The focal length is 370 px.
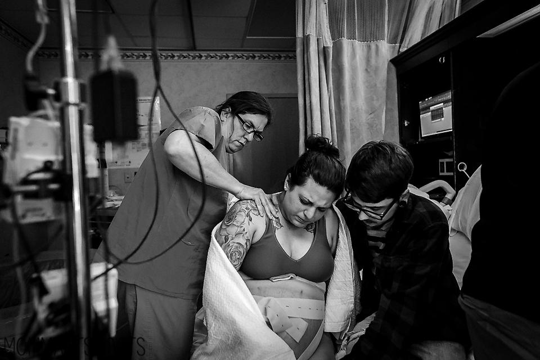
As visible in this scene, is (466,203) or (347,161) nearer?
(466,203)

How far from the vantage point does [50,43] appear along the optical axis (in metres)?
3.99

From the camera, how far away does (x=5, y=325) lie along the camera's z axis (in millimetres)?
1455

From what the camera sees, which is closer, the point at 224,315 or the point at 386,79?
the point at 224,315

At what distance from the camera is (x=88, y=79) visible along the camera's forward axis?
17.6 inches

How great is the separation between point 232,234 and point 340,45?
1432 millimetres

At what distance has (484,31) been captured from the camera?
181 cm

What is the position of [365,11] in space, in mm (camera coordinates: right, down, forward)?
(574, -1008, 2229)

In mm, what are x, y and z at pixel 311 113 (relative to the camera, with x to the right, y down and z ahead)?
(237, -378, 2109)

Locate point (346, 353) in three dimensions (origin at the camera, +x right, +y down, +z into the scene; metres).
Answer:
(0.27, 0.61, 1.30)

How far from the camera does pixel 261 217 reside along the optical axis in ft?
4.41

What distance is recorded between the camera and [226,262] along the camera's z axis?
3.93 ft

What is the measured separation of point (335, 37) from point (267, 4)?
123 cm

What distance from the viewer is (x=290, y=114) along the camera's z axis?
14.7 ft

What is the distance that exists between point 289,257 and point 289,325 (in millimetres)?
229

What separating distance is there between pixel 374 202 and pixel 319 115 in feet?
3.07

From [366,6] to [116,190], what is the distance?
10.5 feet

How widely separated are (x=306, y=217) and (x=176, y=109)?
11.2 ft

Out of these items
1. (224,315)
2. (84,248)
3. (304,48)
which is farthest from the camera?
(304,48)

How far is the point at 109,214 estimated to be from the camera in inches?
128

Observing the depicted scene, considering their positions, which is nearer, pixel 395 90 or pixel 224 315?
pixel 224 315

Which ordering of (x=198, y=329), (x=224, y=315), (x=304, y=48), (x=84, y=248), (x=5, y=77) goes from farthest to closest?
(x=5, y=77) > (x=304, y=48) > (x=198, y=329) > (x=224, y=315) > (x=84, y=248)

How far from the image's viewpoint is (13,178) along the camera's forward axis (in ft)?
1.41
